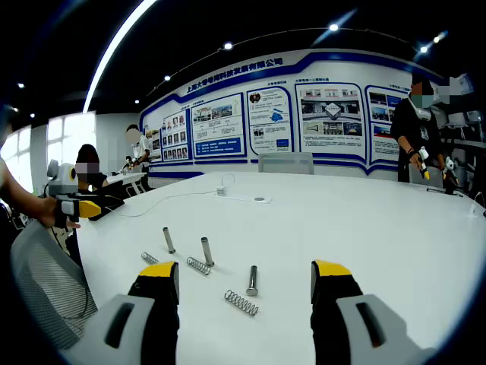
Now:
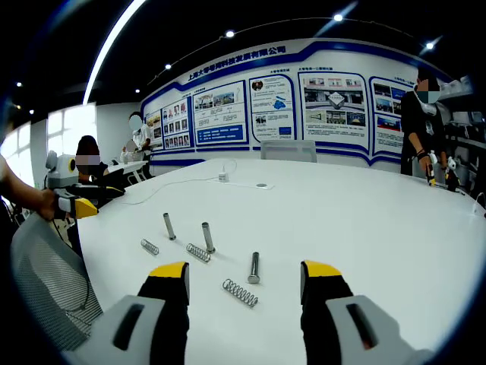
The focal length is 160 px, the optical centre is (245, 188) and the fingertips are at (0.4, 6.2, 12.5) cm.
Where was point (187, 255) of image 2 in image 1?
[187, 268]
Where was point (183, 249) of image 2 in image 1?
[183, 262]
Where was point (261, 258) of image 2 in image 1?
[259, 271]
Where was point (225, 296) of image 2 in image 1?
[227, 306]
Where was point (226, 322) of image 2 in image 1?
[228, 330]
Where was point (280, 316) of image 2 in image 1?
[281, 324]
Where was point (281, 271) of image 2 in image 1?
[280, 282]
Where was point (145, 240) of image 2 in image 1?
[145, 253]
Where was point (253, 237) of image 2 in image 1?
[251, 251]
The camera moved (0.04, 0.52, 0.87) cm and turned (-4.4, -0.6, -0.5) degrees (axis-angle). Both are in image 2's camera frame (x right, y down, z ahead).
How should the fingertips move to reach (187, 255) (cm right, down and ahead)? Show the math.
Same point in image 1: (187, 268)
Lens distortion: too large to triangulate
Depth ≈ 25.3 cm
Right of the camera ≈ -10.4 cm
Down from the camera ≈ 12.0 cm
From the fingertips = (right, down, depth) - fingertips = (-10.4, 12.0, 25.3) - (0.4, 6.2, 12.5) = (-10.8, 5.8, 12.8) cm
Is that point where the fingertips would close? no
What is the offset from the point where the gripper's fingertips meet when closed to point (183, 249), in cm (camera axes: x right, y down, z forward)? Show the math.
Same point in image 1: (183, 262)
Lens distortion: too large to triangulate
Depth ≈ 26.9 cm
Right of the camera ≈ -11.7 cm
Down from the camera ≈ 11.5 cm
From the fingertips = (right, down, depth) - fingertips = (-11.7, 11.5, 26.9) - (0.4, 6.2, 12.5) = (-12.1, 5.3, 14.4) cm
Is that point where the fingertips would close? no
